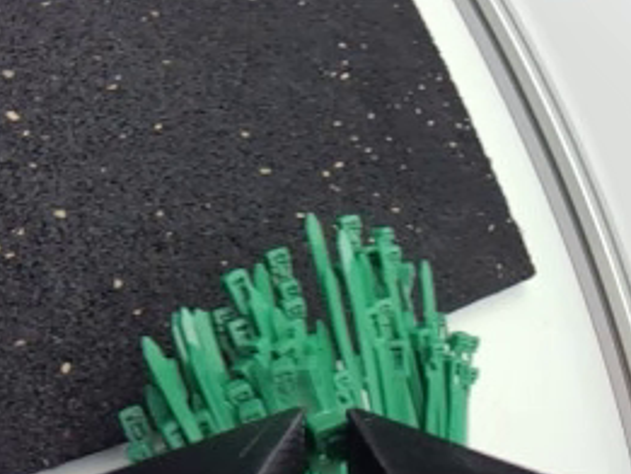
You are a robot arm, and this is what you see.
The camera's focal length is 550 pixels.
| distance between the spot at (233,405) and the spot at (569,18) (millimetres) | 475 |
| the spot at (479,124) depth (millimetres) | 451 |
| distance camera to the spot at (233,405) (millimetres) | 165 |
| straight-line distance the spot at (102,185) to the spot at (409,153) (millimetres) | 207 |
